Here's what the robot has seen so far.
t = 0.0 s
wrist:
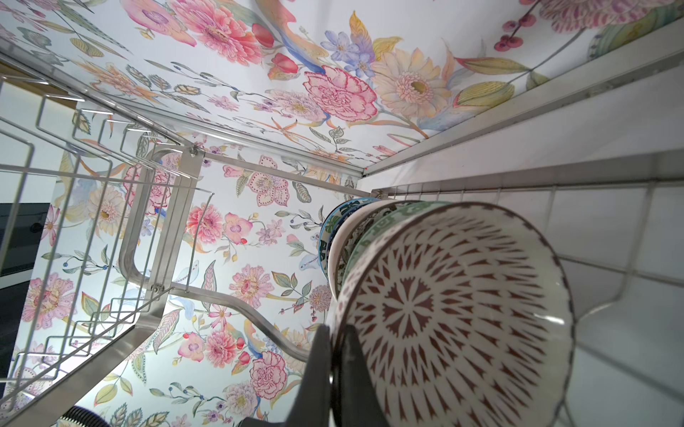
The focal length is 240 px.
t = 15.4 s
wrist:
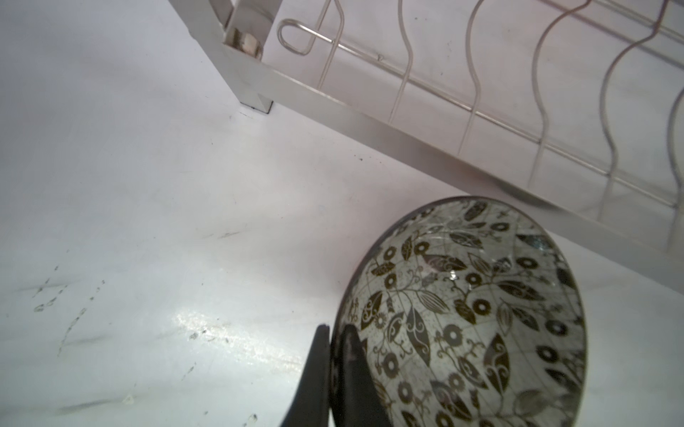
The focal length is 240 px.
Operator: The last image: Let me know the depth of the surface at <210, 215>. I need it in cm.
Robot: 15 centimeters
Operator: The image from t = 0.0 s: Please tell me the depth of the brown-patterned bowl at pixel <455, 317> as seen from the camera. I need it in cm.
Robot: 14 centimeters
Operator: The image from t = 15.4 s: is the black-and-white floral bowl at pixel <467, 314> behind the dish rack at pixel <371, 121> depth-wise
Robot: Yes
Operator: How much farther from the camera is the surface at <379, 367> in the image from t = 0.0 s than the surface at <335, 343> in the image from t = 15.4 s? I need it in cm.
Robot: 4 centimeters
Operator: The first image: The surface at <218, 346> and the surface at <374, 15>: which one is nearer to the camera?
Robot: The surface at <374, 15>
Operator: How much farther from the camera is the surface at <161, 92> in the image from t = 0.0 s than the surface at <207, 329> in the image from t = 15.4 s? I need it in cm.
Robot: 47 centimeters
